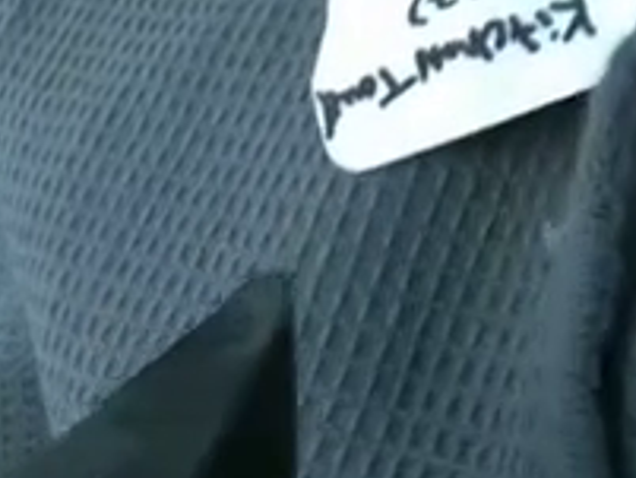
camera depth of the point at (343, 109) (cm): 13
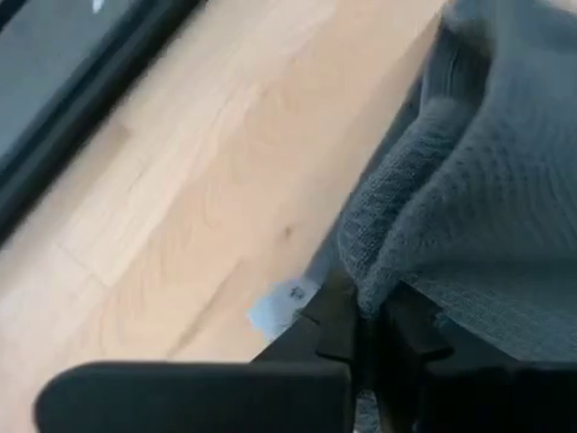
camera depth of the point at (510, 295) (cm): 12
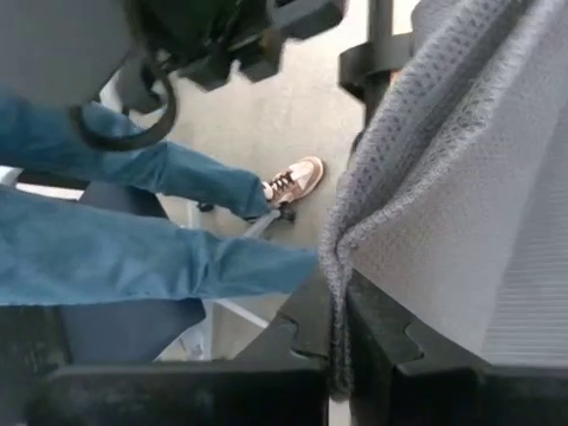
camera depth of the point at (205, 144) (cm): 158
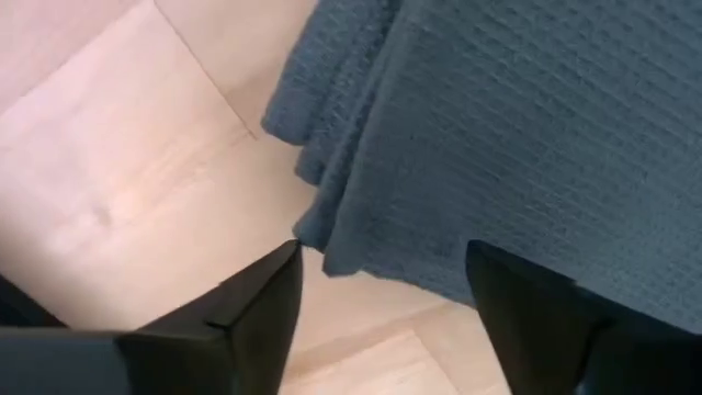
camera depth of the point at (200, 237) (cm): 13
